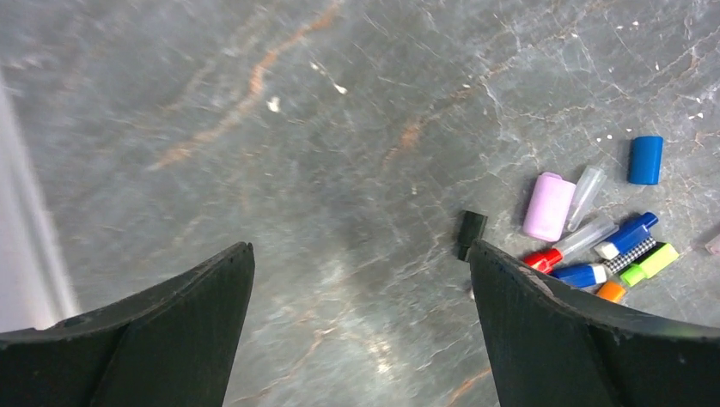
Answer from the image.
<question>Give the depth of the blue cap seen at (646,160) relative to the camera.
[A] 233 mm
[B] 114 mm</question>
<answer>A</answer>
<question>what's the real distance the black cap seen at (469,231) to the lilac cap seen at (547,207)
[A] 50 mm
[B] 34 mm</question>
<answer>A</answer>
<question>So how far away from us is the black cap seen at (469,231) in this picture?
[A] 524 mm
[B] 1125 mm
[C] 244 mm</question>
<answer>C</answer>
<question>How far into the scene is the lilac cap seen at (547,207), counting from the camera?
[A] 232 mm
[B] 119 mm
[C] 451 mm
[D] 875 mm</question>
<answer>A</answer>
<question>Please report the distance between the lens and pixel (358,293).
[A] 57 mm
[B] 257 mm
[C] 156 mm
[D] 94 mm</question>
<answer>B</answer>
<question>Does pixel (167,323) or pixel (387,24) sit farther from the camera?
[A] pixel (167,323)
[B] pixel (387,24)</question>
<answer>B</answer>
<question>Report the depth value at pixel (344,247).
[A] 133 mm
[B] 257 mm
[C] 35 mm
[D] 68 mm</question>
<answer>B</answer>
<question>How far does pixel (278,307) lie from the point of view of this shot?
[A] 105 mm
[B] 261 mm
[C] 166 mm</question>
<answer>B</answer>
